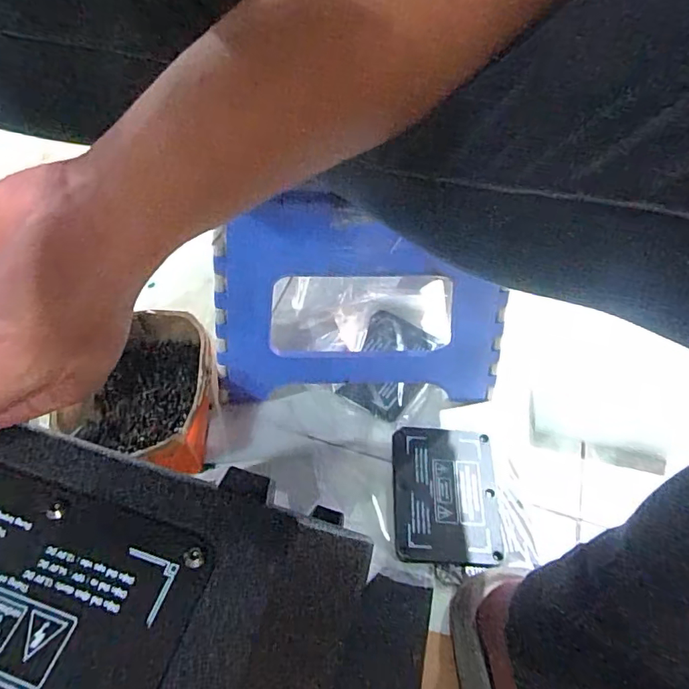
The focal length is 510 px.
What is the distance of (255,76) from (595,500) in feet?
1.727

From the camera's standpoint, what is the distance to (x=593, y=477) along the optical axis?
555 millimetres

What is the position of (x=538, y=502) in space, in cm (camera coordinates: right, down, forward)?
(20.2, 16.4, 53.5)

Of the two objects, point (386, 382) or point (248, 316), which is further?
point (386, 382)

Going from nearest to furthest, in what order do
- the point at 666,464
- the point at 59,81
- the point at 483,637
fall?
1. the point at 59,81
2. the point at 483,637
3. the point at 666,464

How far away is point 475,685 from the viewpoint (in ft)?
1.343

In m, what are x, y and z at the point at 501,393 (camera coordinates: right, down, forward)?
(0.189, 0.059, 0.621)

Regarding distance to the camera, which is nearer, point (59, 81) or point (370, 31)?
point (370, 31)

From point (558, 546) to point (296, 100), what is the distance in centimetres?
48.5

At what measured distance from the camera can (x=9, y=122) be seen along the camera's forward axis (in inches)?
12.06

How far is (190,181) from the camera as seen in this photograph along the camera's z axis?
0.196 meters

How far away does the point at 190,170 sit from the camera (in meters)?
0.195

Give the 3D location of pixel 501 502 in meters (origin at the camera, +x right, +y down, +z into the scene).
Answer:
(0.162, 0.164, 0.531)

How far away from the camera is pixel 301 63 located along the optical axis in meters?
0.183

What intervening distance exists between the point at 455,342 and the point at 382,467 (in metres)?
0.154

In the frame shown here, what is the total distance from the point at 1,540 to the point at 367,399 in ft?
1.399

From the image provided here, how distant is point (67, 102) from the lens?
0.306 meters

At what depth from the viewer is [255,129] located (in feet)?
0.630

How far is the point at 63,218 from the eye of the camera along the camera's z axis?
191 millimetres

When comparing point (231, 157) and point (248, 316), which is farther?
point (248, 316)

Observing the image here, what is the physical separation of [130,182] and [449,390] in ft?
1.558

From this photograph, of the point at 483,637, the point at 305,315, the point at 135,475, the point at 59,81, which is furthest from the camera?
the point at 305,315

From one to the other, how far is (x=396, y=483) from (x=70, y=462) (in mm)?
373
